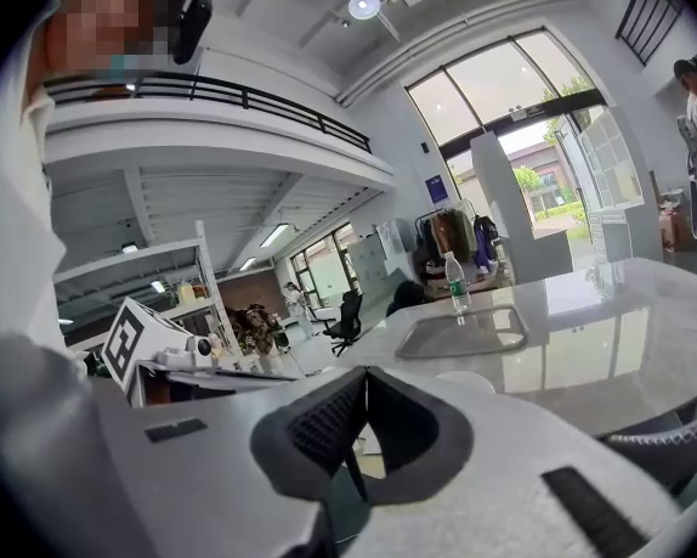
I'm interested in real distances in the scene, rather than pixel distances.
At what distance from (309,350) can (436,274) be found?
2.963 meters

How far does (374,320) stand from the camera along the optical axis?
356.0 cm

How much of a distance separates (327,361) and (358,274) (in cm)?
193.6

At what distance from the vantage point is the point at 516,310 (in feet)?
1.388

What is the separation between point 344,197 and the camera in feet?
12.935

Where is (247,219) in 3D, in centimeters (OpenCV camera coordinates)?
(-198.0, -113.5, 325.4)

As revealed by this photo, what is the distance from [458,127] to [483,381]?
423.8 cm

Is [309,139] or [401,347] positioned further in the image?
[309,139]

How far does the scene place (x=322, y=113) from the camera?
107.61 inches

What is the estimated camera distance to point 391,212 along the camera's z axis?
358.2 cm

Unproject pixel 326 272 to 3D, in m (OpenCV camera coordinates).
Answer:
(-0.680, -0.184, 5.500)

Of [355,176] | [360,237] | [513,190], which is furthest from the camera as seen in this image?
[360,237]

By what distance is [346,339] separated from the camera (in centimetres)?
311.2

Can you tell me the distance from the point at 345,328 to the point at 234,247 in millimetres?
3590

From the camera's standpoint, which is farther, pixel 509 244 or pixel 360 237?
pixel 360 237

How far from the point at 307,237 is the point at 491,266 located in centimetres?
459.0

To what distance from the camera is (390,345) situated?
0.595m

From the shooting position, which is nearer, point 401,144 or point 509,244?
point 509,244

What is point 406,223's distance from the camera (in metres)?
3.381

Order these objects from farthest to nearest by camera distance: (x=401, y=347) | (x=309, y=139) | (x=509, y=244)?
(x=309, y=139) > (x=509, y=244) > (x=401, y=347)

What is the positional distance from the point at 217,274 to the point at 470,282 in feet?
20.355

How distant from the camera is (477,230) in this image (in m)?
2.410

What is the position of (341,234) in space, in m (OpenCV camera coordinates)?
(-0.191, -1.223, 4.886)
